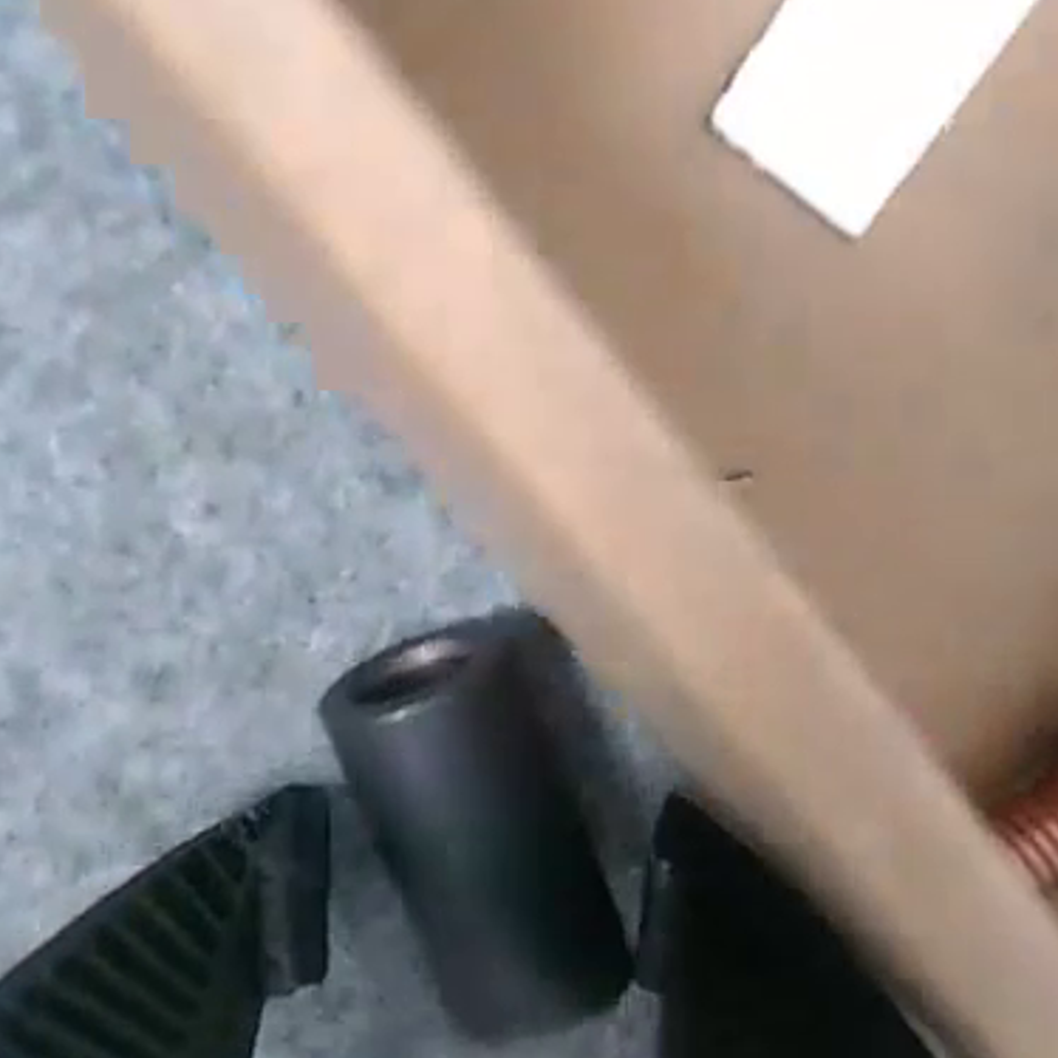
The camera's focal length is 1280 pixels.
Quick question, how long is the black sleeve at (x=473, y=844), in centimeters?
3.7
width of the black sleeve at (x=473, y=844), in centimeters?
1.9
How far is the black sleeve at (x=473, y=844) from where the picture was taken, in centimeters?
11.1
